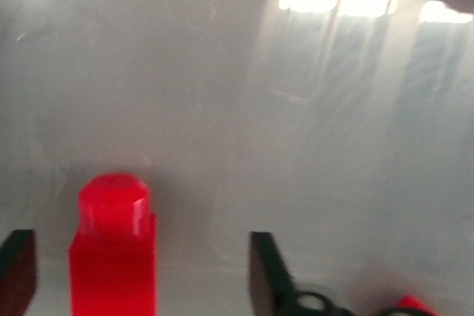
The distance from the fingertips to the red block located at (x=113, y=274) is 10 millimetres.
